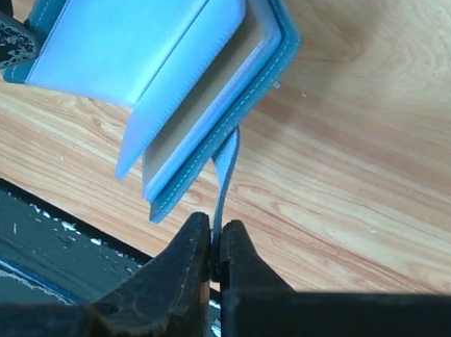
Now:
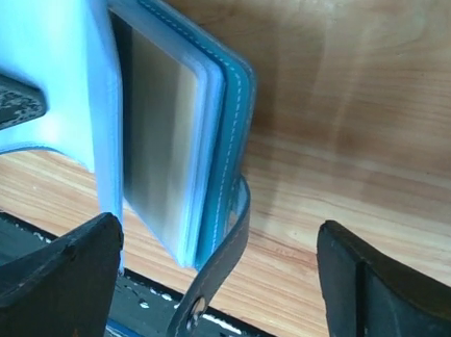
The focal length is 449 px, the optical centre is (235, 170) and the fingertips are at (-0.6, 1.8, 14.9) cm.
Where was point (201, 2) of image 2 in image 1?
[331, 45]
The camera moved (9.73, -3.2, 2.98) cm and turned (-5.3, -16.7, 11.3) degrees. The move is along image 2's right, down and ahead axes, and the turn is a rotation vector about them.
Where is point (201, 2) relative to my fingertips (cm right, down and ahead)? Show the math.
In image 1: (331, 45)
Lens distortion: small
With the camera's turn undone = (331, 45) rotated by (5.3, 16.7, -11.3) degrees = (451, -51)
Disparity in x = 451 - 201 = 250 px
Pixels from centre = 451 - 235 = 216 px
Depth = (focal length × move right - pixels from centre × move ahead) / disparity = (449 × 9.73 - 216 × 2.98) / 250 = (4368.77 - 643.68) / 250 = 3725.09 / 250 = 14.9 cm
Right of the camera = (x - centre x) × depth / focal length = (201 - 235) × 14.9 / 449 = -1.1 cm
Down from the camera = (y - centre y) × depth / focal length = (2 - 170) × 14.9 / 449 = -5.6 cm
From the fingertips = (right, down, depth) - fingertips = (-1.1, -5.6, 14.9) - (-0.6, 1.8, 14.9) = (-0.5, -7.4, 0.0) cm
Between the fingers? no
